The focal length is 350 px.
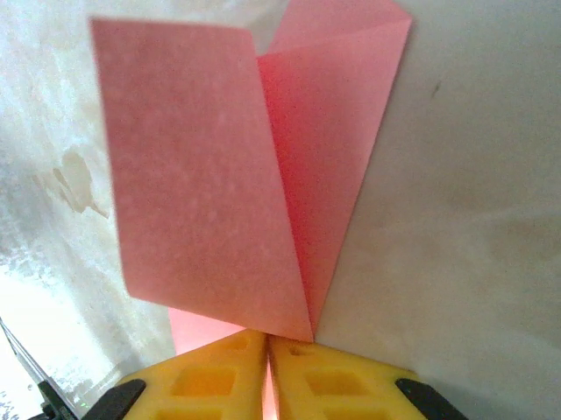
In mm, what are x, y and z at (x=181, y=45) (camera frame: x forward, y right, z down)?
(61, -18, -30)

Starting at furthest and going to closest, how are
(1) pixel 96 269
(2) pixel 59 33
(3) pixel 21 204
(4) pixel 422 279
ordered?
(3) pixel 21 204, (1) pixel 96 269, (2) pixel 59 33, (4) pixel 422 279

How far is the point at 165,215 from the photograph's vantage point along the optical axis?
76mm

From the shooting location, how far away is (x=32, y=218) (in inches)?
8.21

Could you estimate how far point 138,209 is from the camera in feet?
0.247

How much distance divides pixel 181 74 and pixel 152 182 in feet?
0.075

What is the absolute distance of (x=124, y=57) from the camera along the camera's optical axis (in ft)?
0.203

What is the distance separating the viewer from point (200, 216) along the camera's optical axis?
0.247 ft

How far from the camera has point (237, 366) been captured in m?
0.069

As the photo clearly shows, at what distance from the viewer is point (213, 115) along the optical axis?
6.5cm

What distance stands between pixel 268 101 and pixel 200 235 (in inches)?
1.29

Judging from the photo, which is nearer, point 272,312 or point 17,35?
point 272,312

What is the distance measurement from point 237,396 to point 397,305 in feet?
0.106

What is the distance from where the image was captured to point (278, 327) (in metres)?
0.082

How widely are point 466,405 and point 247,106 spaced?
6.7cm

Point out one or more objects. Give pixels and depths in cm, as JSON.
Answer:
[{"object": "brownish stain", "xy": [74, 179], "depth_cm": 14.1}]

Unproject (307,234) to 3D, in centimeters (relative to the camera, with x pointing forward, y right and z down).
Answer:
(7.1, 0.5, 0.4)

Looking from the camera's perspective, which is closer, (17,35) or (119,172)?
(119,172)
